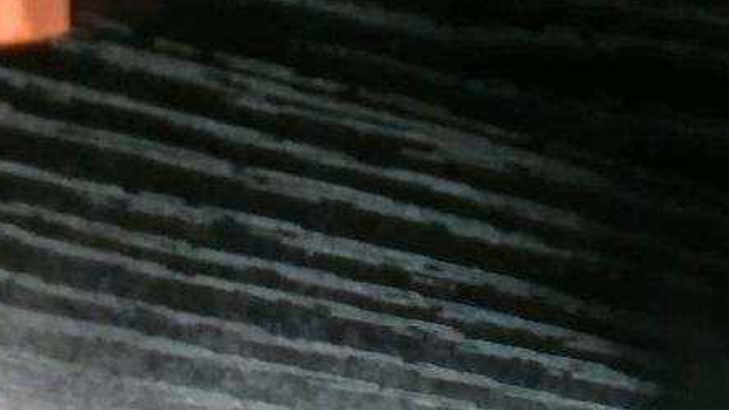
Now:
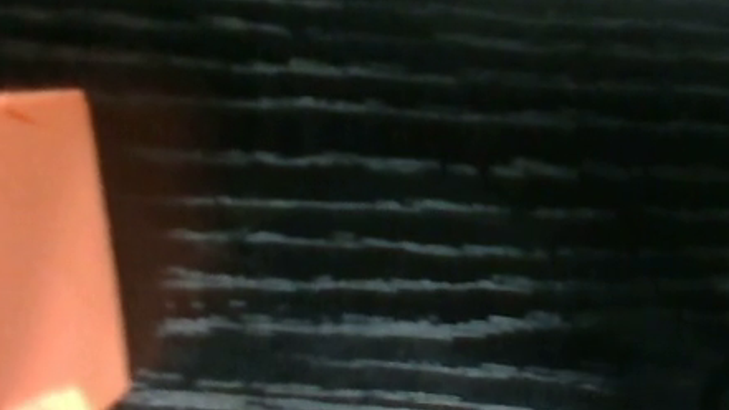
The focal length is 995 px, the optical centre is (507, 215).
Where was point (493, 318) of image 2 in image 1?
[503, 23]
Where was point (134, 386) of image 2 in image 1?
[73, 31]
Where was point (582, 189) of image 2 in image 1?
out of view
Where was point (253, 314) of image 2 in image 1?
out of view
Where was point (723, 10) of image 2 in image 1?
out of view
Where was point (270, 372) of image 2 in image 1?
[240, 43]
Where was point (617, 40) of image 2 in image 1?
out of view
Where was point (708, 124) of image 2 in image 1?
out of view
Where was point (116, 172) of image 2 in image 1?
out of view
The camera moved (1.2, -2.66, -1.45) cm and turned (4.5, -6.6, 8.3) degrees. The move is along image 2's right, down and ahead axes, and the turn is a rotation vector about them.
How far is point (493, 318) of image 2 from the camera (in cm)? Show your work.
Match in image 1: (503, 23)
Lens distortion: small
With the camera's turn undone = (503, 23) rotated by (-4.5, 6.6, -8.3) degrees = (595, 96)
Parallax in y = 96 - 318 = -222 px
Pixels from centre = 96 - 215 = -119 px
Depth = (focal length * move down - pixels from centre * move ahead) / parallax = (995 * (-2.66) - (-119) * (-1.45)) / (-222) = (-2646.7 - 172.55) / (-222) = -2819.25 / (-222) = 12.7 cm
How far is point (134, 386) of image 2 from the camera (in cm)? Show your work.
Match in image 1: (73, 31)
Lens distortion: small
With the camera's turn undone = (73, 31) rotated by (-4.5, 6.6, -8.3) degrees = (191, 170)
Parallax in y = 170 - 386 = -216 px
Pixels from centre = 170 - 215 = -45 px
Depth = (focal length * move down - pixels from centre * move ahead) / parallax = (995 * (-2.66) - (-45) * (-1.45)) / (-216) = (-2646.7 - 65.25) / (-216) = -2711.95 / (-216) = 12.6 cm
